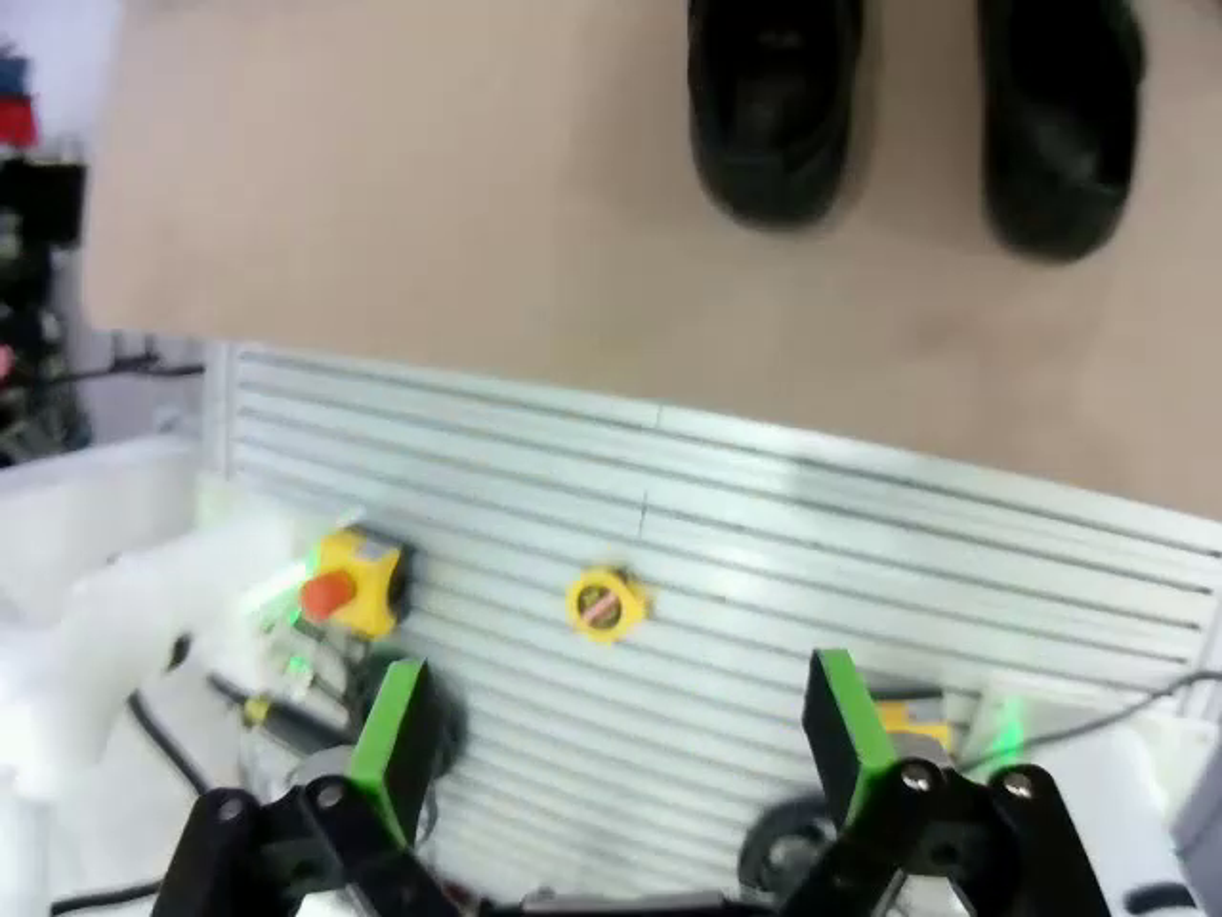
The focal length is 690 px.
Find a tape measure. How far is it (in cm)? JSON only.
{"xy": [608, 602], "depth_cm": 54.6}
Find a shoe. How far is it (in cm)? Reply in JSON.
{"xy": [770, 62], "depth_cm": 25.5}
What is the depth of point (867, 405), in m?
0.339
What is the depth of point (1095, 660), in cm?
43.3
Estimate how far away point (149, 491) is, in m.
1.592
